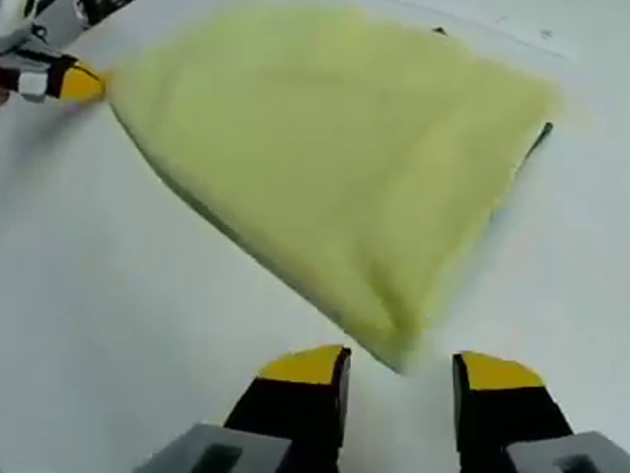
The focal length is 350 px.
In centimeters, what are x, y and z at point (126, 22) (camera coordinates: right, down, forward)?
(-33.9, -33.1, 44.3)

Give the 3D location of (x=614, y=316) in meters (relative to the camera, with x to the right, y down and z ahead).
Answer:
(0.131, 0.043, 0.113)

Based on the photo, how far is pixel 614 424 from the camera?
0.090m

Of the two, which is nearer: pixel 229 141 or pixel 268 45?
pixel 229 141

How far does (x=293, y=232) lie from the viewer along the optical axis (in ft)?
0.548

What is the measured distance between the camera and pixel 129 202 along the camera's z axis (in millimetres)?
203

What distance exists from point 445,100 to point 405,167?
0.202ft

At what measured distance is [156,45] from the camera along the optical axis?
1.105ft

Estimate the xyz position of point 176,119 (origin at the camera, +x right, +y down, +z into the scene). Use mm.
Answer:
(-106, -81, 235)

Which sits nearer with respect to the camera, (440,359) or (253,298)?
(440,359)

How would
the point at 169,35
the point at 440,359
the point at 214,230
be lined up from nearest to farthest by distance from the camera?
the point at 440,359, the point at 214,230, the point at 169,35

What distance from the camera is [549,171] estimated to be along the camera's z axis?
0.523 feet

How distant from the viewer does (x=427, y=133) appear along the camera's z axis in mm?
180

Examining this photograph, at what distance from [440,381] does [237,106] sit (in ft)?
0.683

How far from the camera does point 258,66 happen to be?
0.253m

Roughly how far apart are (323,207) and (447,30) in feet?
0.700

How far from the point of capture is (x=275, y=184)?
0.185 meters

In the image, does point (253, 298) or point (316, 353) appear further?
point (253, 298)

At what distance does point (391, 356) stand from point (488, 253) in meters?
0.064

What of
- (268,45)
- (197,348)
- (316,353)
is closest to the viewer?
(316,353)

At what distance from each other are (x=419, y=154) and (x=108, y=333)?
0.194 metres

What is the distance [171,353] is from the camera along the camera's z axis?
14.9 cm

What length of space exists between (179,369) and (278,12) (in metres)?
0.338
